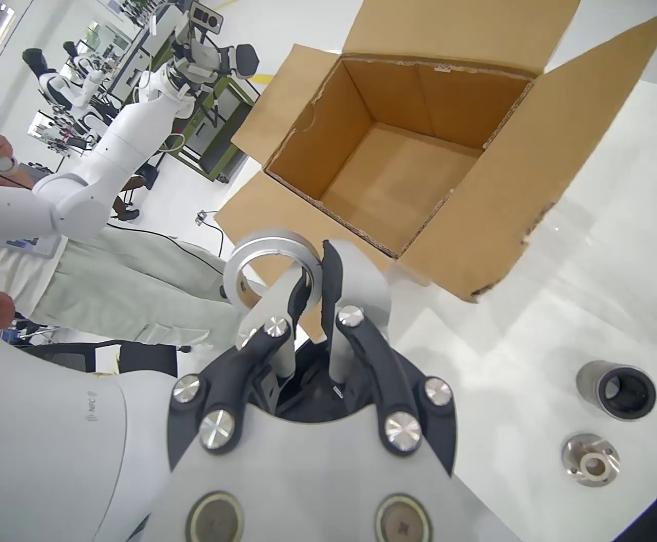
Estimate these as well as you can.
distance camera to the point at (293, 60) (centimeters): 44
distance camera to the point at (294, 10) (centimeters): 236
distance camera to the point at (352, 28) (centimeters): 38
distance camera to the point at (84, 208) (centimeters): 44
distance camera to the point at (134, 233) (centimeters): 70
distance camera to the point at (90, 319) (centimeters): 59
